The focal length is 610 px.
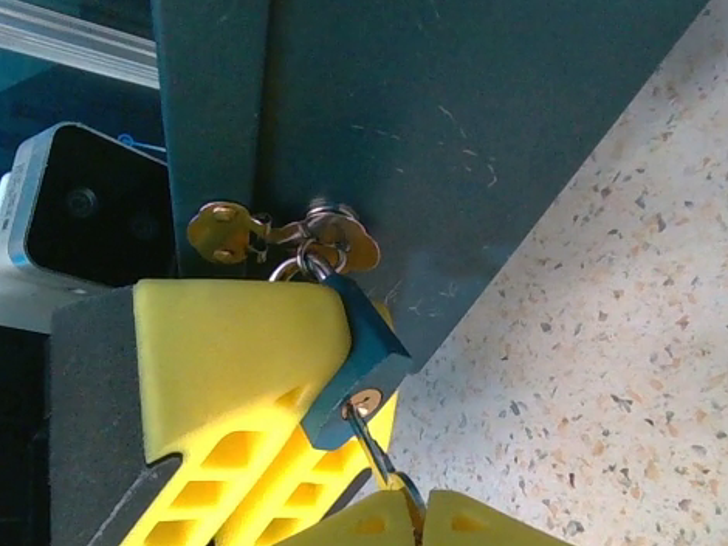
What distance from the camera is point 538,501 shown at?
0.531 ft

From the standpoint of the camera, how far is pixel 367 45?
0.08 m

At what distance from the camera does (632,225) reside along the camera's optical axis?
0.481 feet

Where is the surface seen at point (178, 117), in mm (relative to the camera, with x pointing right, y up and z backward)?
(-26, 22, -89)

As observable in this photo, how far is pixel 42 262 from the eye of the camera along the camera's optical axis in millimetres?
157

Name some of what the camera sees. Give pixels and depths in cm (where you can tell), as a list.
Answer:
- key (384, 450)
- padlock (366, 357): 10.2 cm
- brass clasp (285, 234): 11.0 cm

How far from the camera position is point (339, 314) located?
108 mm

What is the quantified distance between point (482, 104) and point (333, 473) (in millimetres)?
78

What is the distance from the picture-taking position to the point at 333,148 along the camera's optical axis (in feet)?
0.32

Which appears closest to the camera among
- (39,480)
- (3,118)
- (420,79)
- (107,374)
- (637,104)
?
(420,79)

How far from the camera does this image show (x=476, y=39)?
0.264 ft

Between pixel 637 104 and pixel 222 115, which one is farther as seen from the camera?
pixel 637 104

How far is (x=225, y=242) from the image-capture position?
0.11 metres

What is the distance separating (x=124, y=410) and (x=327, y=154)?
54 millimetres

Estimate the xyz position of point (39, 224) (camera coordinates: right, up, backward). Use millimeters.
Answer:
(-81, 12, -158)

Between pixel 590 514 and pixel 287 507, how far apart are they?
7.6 cm

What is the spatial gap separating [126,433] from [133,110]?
0.75m

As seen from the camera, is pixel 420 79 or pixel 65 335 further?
pixel 65 335
